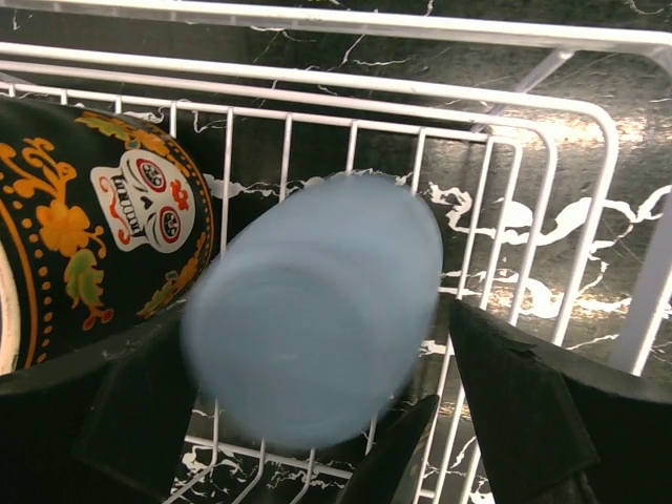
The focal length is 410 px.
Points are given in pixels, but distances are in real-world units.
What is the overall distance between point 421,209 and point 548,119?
7.6 centimetres

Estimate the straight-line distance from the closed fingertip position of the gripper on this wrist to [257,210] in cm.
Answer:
9.7

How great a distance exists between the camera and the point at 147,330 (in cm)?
10.6

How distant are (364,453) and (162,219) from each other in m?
0.19

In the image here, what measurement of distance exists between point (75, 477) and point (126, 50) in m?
0.21

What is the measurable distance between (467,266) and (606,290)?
0.07m

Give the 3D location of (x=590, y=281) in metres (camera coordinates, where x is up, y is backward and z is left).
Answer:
(-0.013, -0.209, -0.130)

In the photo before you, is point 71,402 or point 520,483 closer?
point 71,402

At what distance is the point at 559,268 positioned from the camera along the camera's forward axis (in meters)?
0.21

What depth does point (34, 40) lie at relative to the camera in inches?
8.58

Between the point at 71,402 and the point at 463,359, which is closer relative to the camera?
the point at 71,402

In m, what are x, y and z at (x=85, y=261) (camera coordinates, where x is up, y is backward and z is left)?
(-0.002, -0.122, 0.076)

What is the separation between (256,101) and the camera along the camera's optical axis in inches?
8.25

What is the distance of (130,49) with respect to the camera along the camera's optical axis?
212 mm

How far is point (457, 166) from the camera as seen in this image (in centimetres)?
20.4

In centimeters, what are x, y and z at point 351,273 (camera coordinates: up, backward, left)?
(-0.4, -9.3, -0.3)

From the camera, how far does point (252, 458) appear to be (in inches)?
10.65

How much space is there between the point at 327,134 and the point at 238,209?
0.208 ft

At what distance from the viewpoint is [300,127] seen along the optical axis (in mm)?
210

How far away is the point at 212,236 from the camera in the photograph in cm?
20.7

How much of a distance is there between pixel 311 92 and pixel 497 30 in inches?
5.23

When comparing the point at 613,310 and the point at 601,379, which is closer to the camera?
the point at 601,379

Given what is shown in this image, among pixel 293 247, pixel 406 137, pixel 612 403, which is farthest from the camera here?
pixel 406 137

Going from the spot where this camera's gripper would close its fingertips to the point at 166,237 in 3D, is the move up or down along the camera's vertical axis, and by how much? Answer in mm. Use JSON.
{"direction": "up", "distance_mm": 27}

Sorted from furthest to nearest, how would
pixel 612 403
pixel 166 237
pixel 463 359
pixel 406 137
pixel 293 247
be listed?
pixel 406 137
pixel 166 237
pixel 463 359
pixel 293 247
pixel 612 403

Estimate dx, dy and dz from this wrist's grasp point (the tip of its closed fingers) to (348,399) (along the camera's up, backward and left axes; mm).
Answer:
(-15, 51, -4)

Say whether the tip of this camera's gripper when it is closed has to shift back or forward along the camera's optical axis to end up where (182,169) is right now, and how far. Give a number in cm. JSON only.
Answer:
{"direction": "forward", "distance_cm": 3.4}
